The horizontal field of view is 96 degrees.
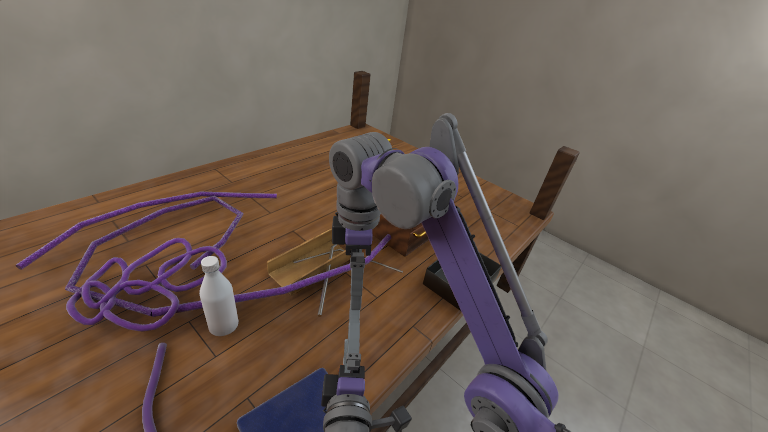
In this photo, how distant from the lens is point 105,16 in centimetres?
142.3

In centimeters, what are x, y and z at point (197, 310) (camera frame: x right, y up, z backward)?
(-43.5, -22.0, -81.5)

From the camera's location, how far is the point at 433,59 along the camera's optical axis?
269.4 cm

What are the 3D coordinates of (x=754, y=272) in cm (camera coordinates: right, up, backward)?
(201.0, -30.7, -189.7)

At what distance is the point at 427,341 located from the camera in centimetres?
82.6

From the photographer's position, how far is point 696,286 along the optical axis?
2.099 meters

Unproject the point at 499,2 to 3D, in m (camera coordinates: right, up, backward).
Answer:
(0.740, 1.368, -2.240)

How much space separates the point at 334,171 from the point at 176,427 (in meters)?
0.543

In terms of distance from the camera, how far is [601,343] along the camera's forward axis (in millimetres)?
1829

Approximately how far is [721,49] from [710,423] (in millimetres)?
1729

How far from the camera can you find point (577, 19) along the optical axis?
2003mm

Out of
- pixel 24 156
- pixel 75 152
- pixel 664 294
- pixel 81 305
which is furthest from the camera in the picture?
pixel 664 294

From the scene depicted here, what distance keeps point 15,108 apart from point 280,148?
998 millimetres

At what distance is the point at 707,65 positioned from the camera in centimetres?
172.6

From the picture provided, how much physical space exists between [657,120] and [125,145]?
2780 mm

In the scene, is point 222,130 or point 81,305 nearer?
point 81,305

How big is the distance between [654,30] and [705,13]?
0.194 m

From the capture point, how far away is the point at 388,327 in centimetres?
84.4

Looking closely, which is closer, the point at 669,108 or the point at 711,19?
the point at 711,19

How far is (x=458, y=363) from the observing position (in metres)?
1.630

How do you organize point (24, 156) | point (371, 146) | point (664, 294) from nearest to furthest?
1. point (371, 146)
2. point (24, 156)
3. point (664, 294)

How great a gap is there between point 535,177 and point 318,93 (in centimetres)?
164.4

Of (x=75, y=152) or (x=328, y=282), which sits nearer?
(x=328, y=282)
